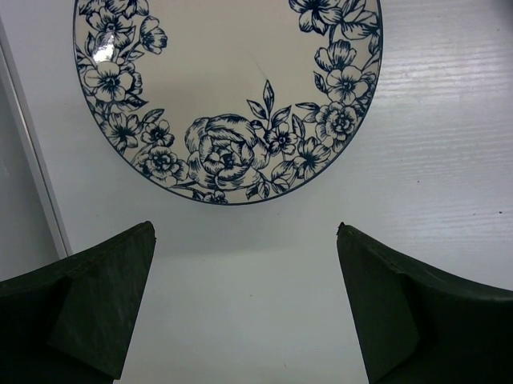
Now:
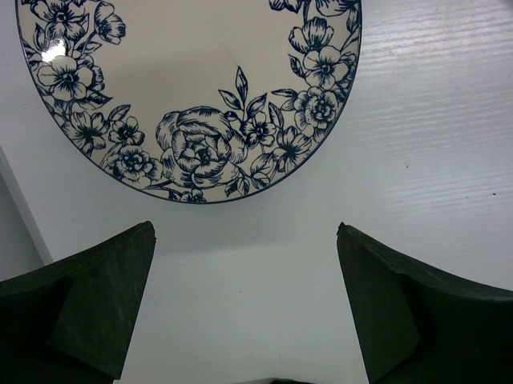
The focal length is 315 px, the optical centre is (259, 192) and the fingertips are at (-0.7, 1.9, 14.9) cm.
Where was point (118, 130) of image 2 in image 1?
[150, 131]
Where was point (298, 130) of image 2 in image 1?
[318, 141]
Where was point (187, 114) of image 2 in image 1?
[215, 121]
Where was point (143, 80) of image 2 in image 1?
[178, 87]
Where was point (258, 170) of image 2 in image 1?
[278, 176]
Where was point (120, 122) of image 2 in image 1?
[153, 125]
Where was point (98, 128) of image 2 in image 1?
[132, 128]
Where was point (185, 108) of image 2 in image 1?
[215, 115]
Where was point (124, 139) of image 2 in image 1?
[155, 140]
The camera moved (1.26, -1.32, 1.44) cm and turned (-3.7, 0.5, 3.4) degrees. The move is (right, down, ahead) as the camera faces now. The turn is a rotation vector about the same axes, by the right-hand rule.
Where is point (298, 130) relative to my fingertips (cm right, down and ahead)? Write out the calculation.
Match in image 1: (318, 141)
Lens distortion: small
Corrected for the turn = (318, 141) rotated by (3.7, -0.5, -3.4) degrees = (312, 117)
Parallax in x = 312 - 298 = 14 px
Pixels from centre = 312 - 259 = 53 px
Depth = (focal length · move right - pixels from centre · move ahead) / parallax = (315 · 1.26 - 53 · 1.44) / 14 = (396.9 - 76.32) / 14 = 320.58 / 14 = 22.9 cm
Right of the camera = (x - centre x) · depth / focal length = (298 - 259) · 22.9 / 315 = 2.8 cm
Down from the camera = (y - centre y) · depth / focal length = (130 - 192) · 22.9 / 315 = -4.5 cm
Offset = (right, down, depth) - fingertips = (2.8, -4.5, 22.9) - (-0.7, 1.9, 14.9) = (3.5, -6.4, 8.0) cm
Is that point where the fingertips would close? no
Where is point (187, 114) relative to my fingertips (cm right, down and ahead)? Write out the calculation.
Match in image 1: (215, 121)
Lens distortion: small
Corrected for the turn = (215, 121) rotated by (3.7, -0.5, -3.4) degrees = (207, 102)
Parallax in x = 207 - 187 = 20 px
Pixels from centre = 207 - 259 = -52 px
Depth = (focal length · move right - pixels from centre · move ahead) / parallax = (315 · 1.26 - (-52) · 1.44) / 20 = (396.9 - (-74.88)) / 20 = 471.78 / 20 = 23.6 cm
Right of the camera = (x - centre x) · depth / focal length = (187 - 259) · 23.6 / 315 = -5.4 cm
Down from the camera = (y - centre y) · depth / focal length = (114 - 192) · 23.6 / 315 = -5.8 cm
Offset = (right, down, depth) - fingertips = (-5.4, -5.8, 23.6) - (-0.7, 1.9, 14.9) = (-4.7, -7.7, 8.7) cm
Is that point where the fingertips would close? no
